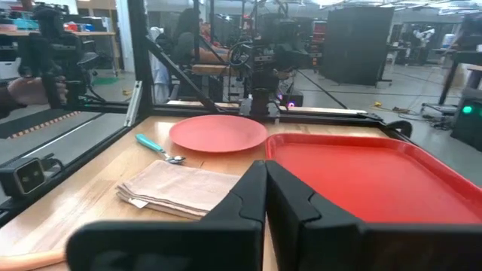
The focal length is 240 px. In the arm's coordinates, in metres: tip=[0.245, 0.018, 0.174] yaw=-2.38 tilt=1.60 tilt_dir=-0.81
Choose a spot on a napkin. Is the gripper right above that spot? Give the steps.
Napkin: at (179, 190)
Going straight down, the gripper lands: below the picture
Error right in the picture: about -0.104 m
Error up in the picture: about 0.248 m
Picture right, in the arm's axes = (cos(yaw), sin(yaw)) = (cos(-2.38), sin(-2.38)) = (-0.724, -0.690)
Picture up, in the arm's axes = (-sin(yaw), cos(yaw)) = (0.690, -0.724)
Move = error right * picture right + error up * picture up = -0.104 * (-0.724, -0.690) + 0.248 * (0.690, -0.724) = (0.246, -0.108) m
New position = tip + move = (0.245, 0.018) + (0.246, -0.108) = (0.491, -0.090) m
Distance to move = sqrt(0.246^2 + (-0.108)^2) = 0.269 m
Lined up (within 0.02 m)? 0.269 >= 0.02, so no
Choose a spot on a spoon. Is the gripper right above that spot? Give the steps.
Spoon: at (175, 160)
Going straight down, the gripper lands: below the picture
Error right in the picture: about -0.133 m
Error up in the picture: about 0.338 m
Picture right, in the arm's axes = (cos(yaw), sin(yaw)) = (cos(-2.38), sin(-2.38)) = (-0.724, -0.690)
Picture up, in the arm's axes = (-sin(yaw), cos(yaw)) = (0.690, -0.724)
Move = error right * picture right + error up * picture up = -0.133 * (-0.724, -0.690) + 0.338 * (0.690, -0.724) = (0.330, -0.153) m
New position = tip + move = (0.245, 0.018) + (0.330, -0.153) = (0.575, -0.135) m
Distance to move = sqrt(0.330^2 + (-0.153)^2) = 0.364 m
Lined up (within 0.02 m)? 0.364 >= 0.02, so no
